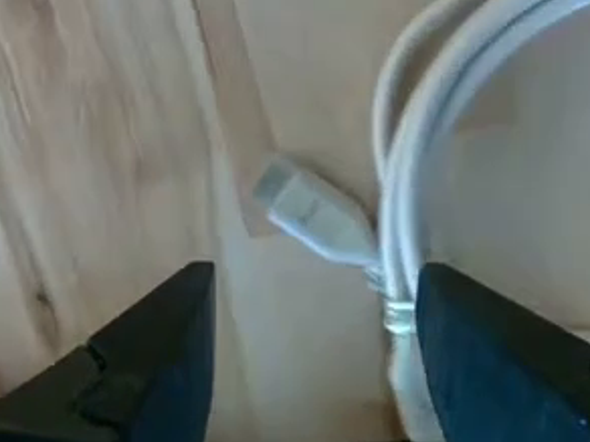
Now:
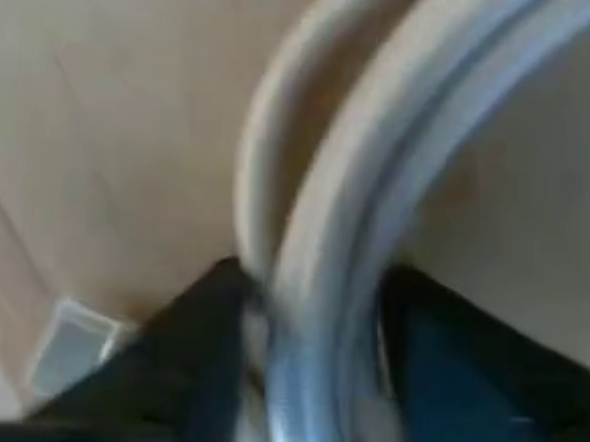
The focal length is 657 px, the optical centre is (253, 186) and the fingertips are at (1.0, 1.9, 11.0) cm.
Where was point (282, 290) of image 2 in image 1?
[394, 158]
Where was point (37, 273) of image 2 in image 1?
[271, 140]
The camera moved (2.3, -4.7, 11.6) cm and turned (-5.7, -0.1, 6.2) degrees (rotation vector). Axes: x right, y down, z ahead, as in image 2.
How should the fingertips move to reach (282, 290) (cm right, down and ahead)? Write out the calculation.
In image 1: (394, 158)
Lens distortion: small
Corrected for the turn = (394, 158) rotated by (5.7, 0.1, -6.2) degrees = (389, 77)
Parallax in y = 77 - 290 = -213 px
Pixels from centre = 77 - 186 = -109 px
Depth = (focal length * move down - pixels from centre * move ahead) / parallax = (657 * (-4.7) - (-109) * 11.6) / (-213) = (-3087.9 - (-1264.4)) / (-213) = -1823.5 / (-213) = 8.6 cm
Right of the camera = (x - centre x) * depth / focal length = (282 - 253) * 8.6 / 657 = 0.4 cm
Down from the camera = (y - centre y) * depth / focal length = (290 - 186) * 8.6 / 657 = 1.4 cm
From the fingertips = (right, down, depth) - fingertips = (0.4, 1.4, 8.6) - (1.0, 1.9, 11.0) = (-0.6, -0.5, -2.4) cm
Is that point where the fingertips would close? maybe
